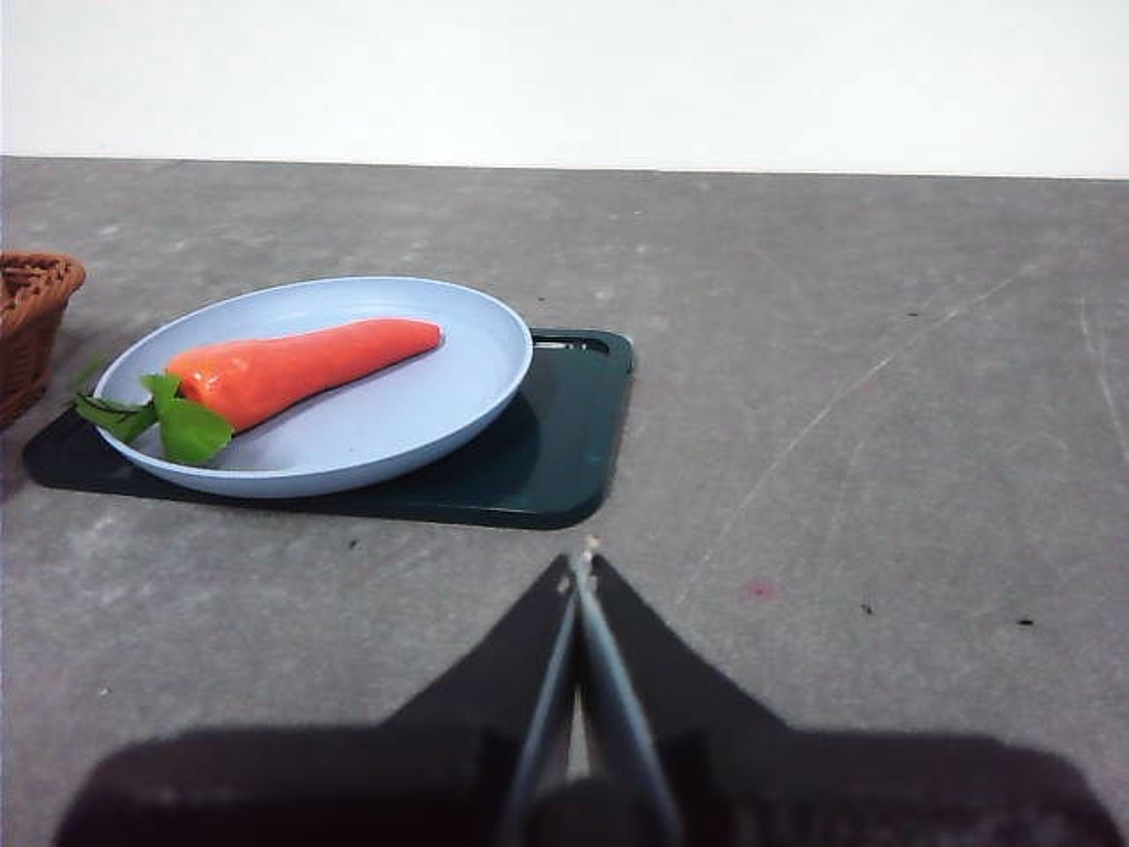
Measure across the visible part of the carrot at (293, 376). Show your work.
Actual span ≈ 11.5 cm
Edge pixels: (183, 395), (407, 357)
Apparent span = √((407 - 183)² + (395 - 357)²) = 227 px
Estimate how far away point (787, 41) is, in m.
0.678
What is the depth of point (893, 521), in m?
0.324
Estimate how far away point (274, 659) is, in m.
0.272
